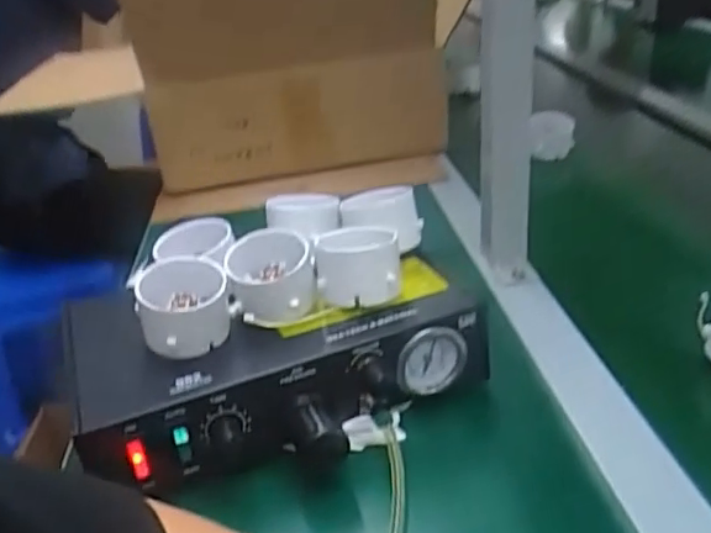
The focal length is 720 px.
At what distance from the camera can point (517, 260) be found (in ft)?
1.847

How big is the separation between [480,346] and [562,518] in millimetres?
125

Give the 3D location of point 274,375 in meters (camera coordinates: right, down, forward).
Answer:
(-0.044, 0.059, 0.390)

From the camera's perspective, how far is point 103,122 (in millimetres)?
1356

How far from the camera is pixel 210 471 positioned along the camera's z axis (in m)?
0.398

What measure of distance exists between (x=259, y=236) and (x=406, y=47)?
0.425m

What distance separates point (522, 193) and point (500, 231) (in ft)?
0.113

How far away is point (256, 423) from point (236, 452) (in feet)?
0.063

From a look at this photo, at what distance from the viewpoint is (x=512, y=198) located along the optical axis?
57.0 centimetres

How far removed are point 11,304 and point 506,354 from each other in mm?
1132

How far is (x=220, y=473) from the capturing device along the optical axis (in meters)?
0.401

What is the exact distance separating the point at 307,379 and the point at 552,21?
1.975m

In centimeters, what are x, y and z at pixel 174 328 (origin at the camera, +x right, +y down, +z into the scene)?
(-9.8, 3.4, 39.3)

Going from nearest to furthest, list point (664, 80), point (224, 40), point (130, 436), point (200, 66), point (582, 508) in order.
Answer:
point (130, 436)
point (582, 508)
point (224, 40)
point (200, 66)
point (664, 80)

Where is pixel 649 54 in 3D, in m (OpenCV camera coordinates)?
(0.631, -0.454, 1.551)

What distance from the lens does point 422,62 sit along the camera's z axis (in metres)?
0.819

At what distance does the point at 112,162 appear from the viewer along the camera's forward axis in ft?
4.854

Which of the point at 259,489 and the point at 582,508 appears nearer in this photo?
the point at 259,489

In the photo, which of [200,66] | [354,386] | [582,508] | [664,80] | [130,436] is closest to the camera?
[130,436]

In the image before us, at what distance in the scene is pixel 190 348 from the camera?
1.335ft

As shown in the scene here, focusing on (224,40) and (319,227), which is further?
(224,40)

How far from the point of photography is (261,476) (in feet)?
1.327

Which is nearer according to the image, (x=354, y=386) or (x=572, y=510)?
(x=354, y=386)
